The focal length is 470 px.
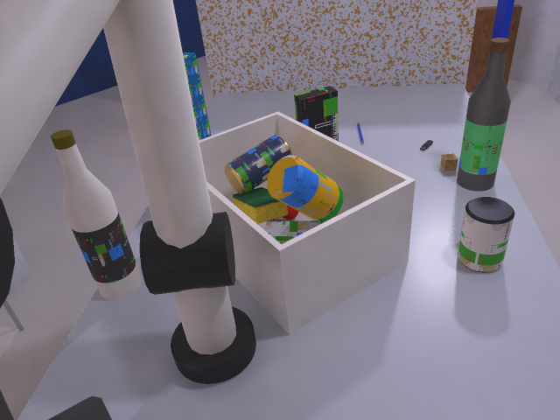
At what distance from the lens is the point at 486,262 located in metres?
0.77

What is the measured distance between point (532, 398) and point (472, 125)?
520 mm

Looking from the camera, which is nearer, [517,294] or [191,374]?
[191,374]

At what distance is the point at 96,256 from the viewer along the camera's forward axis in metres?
0.76

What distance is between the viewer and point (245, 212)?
2.825ft

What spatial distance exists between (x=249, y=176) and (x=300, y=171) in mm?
152

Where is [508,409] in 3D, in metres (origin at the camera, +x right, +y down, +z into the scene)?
(0.290, 0.253, 0.593)

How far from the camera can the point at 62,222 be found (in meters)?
2.38

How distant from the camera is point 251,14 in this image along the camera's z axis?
4.686 ft

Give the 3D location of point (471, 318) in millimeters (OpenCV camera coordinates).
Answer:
(292, 166, 715)

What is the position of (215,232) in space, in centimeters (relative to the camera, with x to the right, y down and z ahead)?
(-7.7, 2.7, 56.2)

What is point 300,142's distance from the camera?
95.6 centimetres

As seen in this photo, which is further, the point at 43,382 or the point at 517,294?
the point at 517,294

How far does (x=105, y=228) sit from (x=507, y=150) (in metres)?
2.40

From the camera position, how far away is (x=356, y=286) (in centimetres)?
77.0

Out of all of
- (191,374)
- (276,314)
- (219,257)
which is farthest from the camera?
(276,314)

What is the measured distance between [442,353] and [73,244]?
77.45 inches

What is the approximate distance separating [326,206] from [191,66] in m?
0.50

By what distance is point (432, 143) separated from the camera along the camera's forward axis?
3.839ft

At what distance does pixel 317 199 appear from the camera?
761mm

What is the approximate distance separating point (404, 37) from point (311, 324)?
1.03 meters

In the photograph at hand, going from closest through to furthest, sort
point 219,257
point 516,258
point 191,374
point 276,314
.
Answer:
point 219,257
point 191,374
point 276,314
point 516,258
